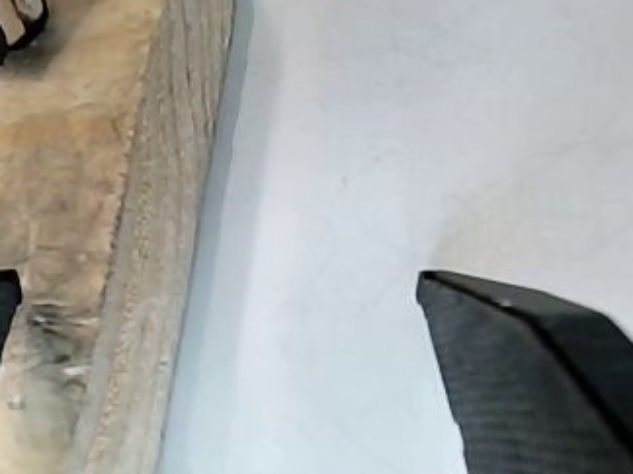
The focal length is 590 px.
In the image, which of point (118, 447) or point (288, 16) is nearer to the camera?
point (118, 447)

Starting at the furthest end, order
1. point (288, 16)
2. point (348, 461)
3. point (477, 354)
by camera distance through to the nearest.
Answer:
point (288, 16)
point (348, 461)
point (477, 354)

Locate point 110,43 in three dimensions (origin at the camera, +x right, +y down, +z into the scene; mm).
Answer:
(-41, -39, 115)

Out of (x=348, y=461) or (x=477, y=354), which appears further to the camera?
(x=348, y=461)

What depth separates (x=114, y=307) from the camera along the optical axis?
0.325 ft

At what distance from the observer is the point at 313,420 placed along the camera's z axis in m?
0.112

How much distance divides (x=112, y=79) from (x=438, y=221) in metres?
0.069

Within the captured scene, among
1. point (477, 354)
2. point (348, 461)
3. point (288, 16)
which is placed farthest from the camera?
point (288, 16)

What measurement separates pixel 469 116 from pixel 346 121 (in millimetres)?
24

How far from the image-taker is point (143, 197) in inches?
4.24

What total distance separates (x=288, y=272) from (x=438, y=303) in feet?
0.126

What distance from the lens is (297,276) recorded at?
121 mm

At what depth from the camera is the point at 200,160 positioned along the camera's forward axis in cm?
12.7

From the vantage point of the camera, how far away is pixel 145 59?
0.110m

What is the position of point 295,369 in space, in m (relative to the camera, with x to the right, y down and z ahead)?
(-0.004, 0.026, 0.116)

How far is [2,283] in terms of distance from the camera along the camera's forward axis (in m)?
0.081

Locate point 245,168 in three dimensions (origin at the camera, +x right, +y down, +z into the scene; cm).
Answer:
(-1.6, -1.5, 13.2)

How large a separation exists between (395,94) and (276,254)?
0.042m

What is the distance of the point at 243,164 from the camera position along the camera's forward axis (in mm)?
132

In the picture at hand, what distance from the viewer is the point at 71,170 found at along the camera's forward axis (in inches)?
4.20

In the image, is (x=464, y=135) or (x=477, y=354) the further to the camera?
(x=464, y=135)

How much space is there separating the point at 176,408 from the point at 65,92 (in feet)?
0.226

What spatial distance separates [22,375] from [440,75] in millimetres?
100
